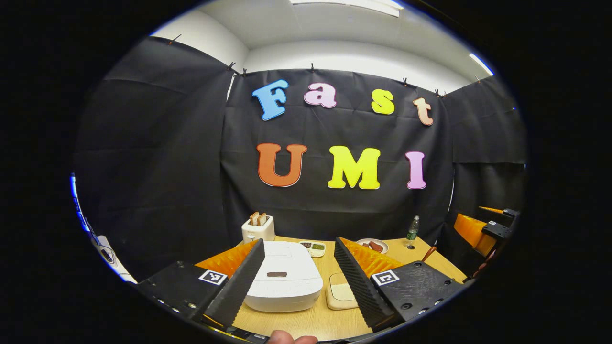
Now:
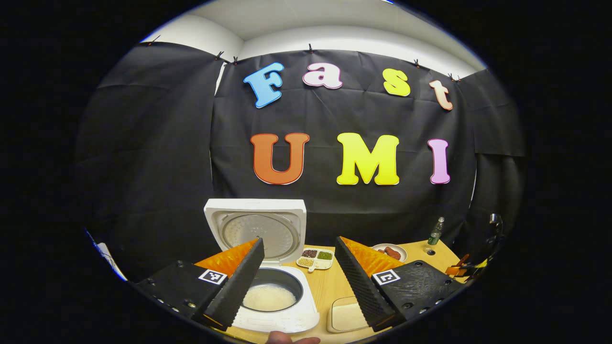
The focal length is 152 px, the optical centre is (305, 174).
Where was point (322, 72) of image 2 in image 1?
[320, 92]
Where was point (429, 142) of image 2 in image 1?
[407, 154]
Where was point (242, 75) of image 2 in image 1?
[250, 88]
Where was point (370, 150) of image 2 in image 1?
[355, 160]
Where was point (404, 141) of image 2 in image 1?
[385, 153]
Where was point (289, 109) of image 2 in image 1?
[290, 123]
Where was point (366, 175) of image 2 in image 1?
[352, 181]
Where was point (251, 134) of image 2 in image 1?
[257, 143]
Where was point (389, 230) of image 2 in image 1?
[374, 227]
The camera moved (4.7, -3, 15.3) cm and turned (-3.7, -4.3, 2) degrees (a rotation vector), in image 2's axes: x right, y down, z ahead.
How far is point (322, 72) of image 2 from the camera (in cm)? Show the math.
Match in image 1: (320, 92)
Lens distortion: too large to triangulate
Estimated depth ~ 66.7 cm
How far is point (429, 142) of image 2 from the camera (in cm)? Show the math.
Match in image 1: (407, 154)
Lens distortion: too large to triangulate
Estimated depth ~ 61.5 cm
